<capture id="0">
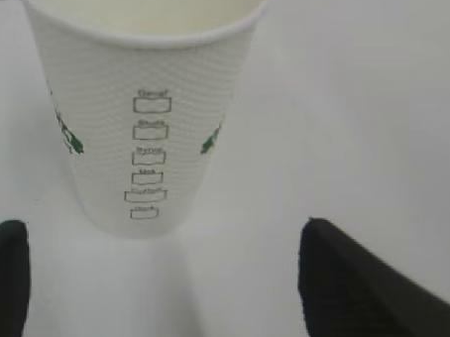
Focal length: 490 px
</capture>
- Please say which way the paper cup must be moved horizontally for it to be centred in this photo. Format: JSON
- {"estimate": "right"}
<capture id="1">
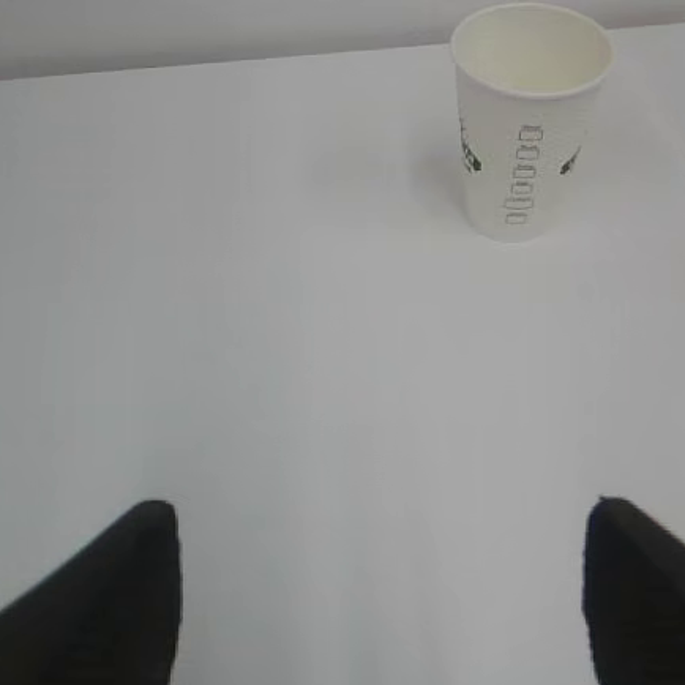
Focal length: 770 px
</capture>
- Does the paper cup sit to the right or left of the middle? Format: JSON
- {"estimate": "right"}
